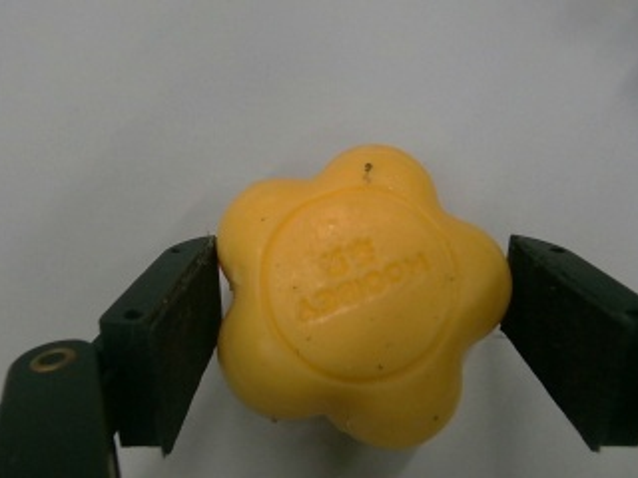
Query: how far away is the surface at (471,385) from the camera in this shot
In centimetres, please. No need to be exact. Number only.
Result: 11
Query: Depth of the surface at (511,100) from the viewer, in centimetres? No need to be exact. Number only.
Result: 13
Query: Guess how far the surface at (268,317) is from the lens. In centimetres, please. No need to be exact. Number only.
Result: 8
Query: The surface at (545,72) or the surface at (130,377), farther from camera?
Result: surface at (545,72)
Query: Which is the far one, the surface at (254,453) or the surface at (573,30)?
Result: surface at (573,30)
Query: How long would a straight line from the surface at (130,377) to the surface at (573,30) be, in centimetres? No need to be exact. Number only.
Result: 16
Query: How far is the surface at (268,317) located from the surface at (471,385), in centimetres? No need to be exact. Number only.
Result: 6
